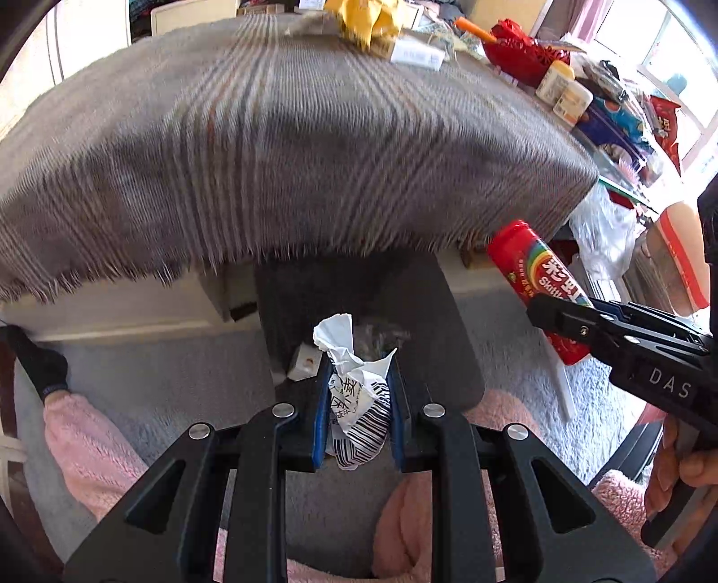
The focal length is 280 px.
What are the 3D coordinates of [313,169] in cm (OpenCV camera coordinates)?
(-2.9, -7.6, 16.2)

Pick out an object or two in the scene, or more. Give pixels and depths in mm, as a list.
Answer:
- dark bin [431, 314]: 265 mm
- grey carpet [180, 372]: 378 mm
- table [269, 135]: 130 mm
- crumpled wrapper [357, 404]: 86 mm

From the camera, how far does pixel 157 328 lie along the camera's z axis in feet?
1.22

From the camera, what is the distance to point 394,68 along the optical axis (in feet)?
0.63

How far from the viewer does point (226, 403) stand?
0.38 metres

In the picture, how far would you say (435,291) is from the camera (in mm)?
277

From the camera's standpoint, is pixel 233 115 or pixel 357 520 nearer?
pixel 233 115

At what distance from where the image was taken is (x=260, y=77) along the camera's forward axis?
0.458 feet

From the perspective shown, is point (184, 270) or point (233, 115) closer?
point (233, 115)

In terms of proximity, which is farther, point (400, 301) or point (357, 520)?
point (357, 520)

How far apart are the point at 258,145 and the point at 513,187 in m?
0.22

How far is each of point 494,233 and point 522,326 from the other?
0.39 m

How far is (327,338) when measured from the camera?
105 mm

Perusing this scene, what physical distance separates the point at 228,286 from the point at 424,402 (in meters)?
0.40

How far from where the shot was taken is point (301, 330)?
9.06 inches

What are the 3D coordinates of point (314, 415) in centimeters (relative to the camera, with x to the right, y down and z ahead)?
(-1.4, 3.9, 7.7)

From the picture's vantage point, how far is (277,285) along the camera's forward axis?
0.795 ft

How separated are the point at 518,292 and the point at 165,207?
9.05 inches
